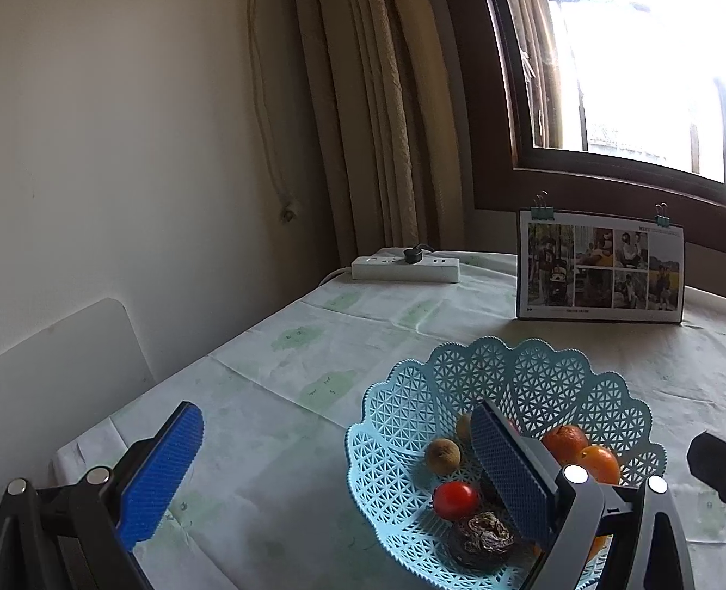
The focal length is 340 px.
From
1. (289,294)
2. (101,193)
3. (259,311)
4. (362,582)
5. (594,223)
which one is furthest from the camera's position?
(289,294)

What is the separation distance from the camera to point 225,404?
307mm

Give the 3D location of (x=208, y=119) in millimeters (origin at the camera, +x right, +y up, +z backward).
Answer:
(-331, 396, -614)

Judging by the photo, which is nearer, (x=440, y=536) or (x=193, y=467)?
(x=440, y=536)

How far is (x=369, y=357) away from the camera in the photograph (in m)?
0.367

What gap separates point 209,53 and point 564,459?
0.912m

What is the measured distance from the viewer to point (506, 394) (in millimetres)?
259

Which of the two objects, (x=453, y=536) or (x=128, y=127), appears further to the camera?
(x=128, y=127)

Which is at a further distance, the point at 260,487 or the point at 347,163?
the point at 347,163

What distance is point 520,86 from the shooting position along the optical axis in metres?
0.747

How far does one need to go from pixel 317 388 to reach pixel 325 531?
0.158 m

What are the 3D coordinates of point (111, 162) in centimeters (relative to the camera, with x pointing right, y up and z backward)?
(-46.1, 25.9, -46.2)

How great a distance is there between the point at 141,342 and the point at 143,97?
50.7 centimetres

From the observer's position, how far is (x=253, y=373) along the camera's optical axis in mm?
356

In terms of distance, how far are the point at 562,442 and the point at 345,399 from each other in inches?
7.72

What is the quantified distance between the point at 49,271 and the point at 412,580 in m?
0.670

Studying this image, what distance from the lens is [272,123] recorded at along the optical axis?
29.45 inches

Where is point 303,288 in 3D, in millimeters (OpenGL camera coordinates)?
(-163, 19, -920)

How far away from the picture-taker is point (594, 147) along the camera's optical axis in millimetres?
1684

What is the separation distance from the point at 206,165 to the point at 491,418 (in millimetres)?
732

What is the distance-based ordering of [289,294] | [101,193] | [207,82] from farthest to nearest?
[289,294]
[207,82]
[101,193]

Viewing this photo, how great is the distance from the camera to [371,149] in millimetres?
806

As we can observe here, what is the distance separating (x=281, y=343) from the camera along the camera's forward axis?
16.28 inches
